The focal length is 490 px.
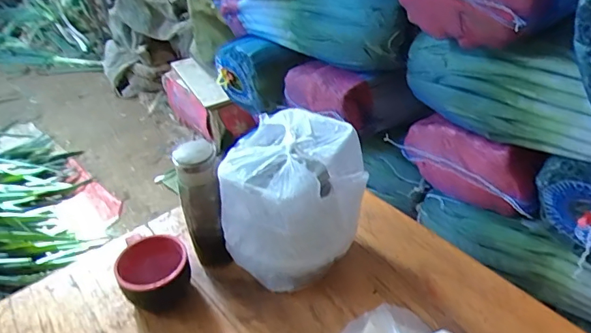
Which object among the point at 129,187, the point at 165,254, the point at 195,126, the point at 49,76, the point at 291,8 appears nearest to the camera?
the point at 165,254

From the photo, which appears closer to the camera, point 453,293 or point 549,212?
point 453,293

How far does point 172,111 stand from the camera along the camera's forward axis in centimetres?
208.8

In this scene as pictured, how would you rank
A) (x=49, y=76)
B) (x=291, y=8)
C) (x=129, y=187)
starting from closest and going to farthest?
(x=291, y=8)
(x=129, y=187)
(x=49, y=76)

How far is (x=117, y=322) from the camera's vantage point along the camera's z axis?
0.66 m

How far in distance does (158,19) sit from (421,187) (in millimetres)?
1478

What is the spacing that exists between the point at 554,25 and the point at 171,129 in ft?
4.92

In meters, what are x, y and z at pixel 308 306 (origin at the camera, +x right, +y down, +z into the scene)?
(0.018, 0.189, 0.660)

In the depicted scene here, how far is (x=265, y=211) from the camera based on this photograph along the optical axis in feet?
1.86

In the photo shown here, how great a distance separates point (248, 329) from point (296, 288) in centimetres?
8.5

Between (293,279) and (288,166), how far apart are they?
186 mm

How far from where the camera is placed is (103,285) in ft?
2.36

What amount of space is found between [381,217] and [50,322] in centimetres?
51.0

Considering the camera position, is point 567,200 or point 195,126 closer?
point 567,200

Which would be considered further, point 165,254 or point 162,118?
point 162,118

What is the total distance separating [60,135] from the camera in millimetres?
2032

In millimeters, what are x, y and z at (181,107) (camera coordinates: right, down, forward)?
(-458, -236, 1953)

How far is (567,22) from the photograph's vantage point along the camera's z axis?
837mm

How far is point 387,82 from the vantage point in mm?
1139

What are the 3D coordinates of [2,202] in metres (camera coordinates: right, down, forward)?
(-0.917, 0.111, 1.526)

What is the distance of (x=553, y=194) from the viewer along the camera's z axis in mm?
910

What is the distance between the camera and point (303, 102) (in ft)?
4.22

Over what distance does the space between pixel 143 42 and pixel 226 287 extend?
1.71m
